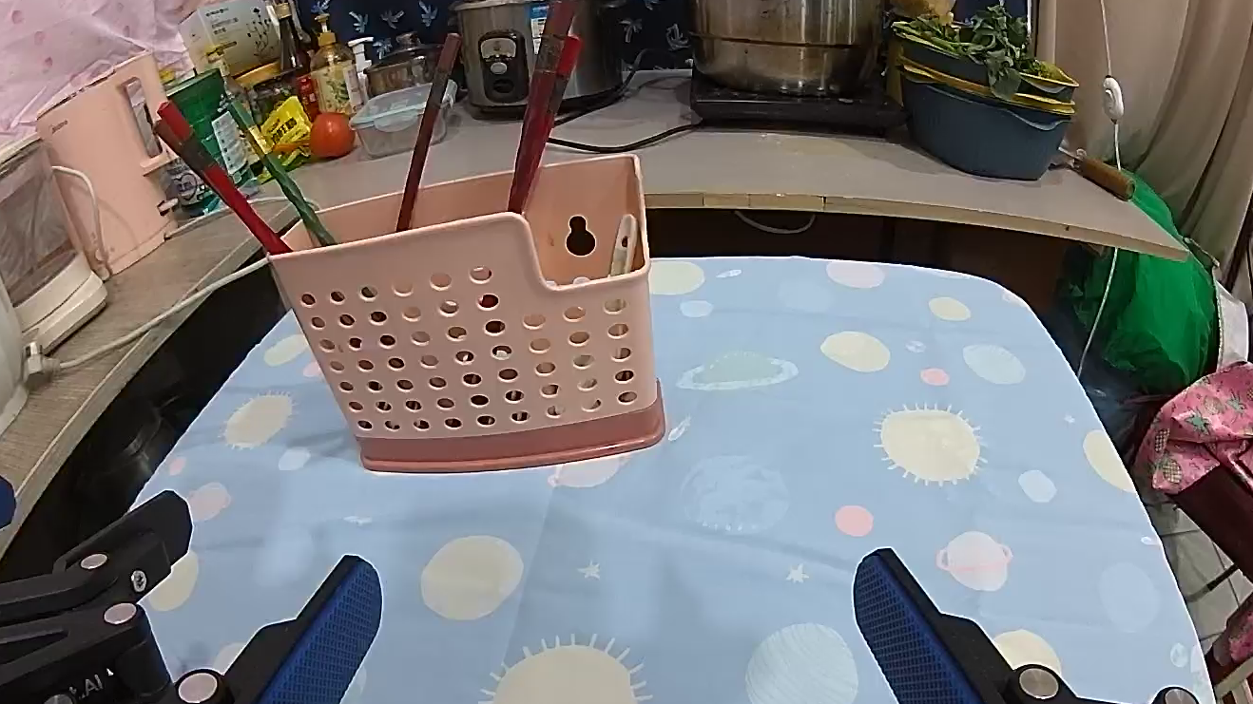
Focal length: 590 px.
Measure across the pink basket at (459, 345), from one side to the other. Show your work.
Actual size ≈ 16.0 cm
Opposite edges: (449, 181), (495, 467)
Size in the image = √((495 − 449)² + (467 − 181)²) = 290 px
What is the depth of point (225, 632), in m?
0.248
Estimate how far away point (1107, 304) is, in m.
0.623
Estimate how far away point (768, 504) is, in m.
0.286
